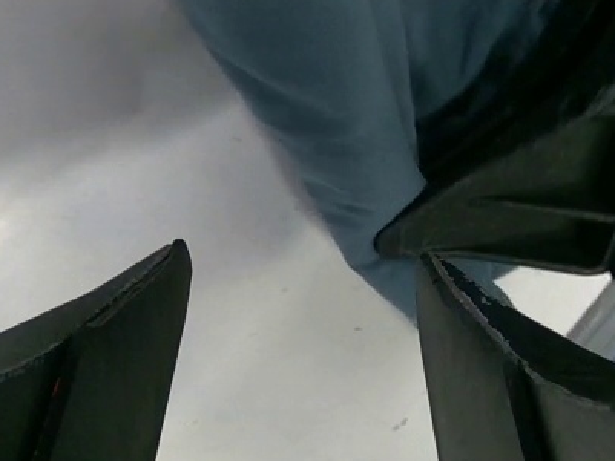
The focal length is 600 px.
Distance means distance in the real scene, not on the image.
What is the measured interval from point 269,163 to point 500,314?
0.438ft

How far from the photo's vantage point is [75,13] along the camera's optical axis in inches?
6.48

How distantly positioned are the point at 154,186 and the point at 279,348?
9.9cm

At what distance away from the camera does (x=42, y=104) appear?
17.1 cm

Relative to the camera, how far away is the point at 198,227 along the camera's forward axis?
216mm

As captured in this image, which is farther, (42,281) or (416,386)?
(416,386)

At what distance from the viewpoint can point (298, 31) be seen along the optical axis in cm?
14.5

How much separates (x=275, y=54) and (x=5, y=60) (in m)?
0.07

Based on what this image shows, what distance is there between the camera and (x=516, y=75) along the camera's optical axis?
0.20 m

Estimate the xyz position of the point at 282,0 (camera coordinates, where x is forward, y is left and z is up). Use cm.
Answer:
(14.0, 0.6, 5.5)

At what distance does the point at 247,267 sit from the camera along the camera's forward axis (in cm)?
23.6

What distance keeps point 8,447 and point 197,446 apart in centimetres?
20.5

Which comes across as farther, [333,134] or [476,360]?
[333,134]

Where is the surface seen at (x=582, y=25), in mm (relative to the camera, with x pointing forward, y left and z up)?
(181, -86, 65)

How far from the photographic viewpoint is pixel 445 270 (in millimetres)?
129

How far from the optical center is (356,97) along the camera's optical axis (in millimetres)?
160

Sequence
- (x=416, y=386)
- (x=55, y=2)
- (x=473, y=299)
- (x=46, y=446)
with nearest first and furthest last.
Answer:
(x=46, y=446), (x=473, y=299), (x=55, y=2), (x=416, y=386)

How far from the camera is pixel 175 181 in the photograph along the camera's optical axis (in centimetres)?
20.4

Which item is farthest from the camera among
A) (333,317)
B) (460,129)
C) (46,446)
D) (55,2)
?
(333,317)

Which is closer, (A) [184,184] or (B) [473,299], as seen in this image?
(B) [473,299]

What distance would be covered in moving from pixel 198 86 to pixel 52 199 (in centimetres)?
5.7

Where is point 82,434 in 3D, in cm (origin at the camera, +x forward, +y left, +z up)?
(9.0, 3.3, -2.9)

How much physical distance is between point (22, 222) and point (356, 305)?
147 mm
